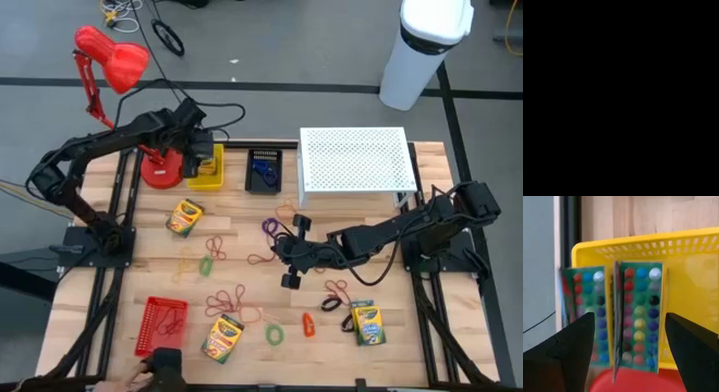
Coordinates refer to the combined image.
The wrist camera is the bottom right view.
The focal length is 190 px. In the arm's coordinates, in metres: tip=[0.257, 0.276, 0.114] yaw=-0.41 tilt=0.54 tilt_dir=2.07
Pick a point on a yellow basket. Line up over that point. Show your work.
Yellow basket: pixel (717, 271)
Spot straight below the gripper: (637, 319)
Gap right in the image ≈ 0.052 m
Gap up in the image ≈ 0.037 m
Image right, in the arm's axes = (cos(yaw), sin(yaw)) = (cos(-0.41), sin(-0.41)) = (0.917, -0.399)
Image up, in the arm's axes = (-sin(yaw), cos(yaw)) = (0.399, 0.917)
Move = gap right × image right + gap up × image up = 0.052 × (0.917, -0.399) + 0.037 × (0.399, 0.917) = (0.062, 0.013) m
Target = tip + move = (0.257, 0.276) + (0.062, 0.013) = (0.319, 0.289) m
Distance to move = √(0.062² + 0.013²) = 0.063 m
Lined up to begin with (within 0.02 m)? 0.063 ≥ 0.02, so no
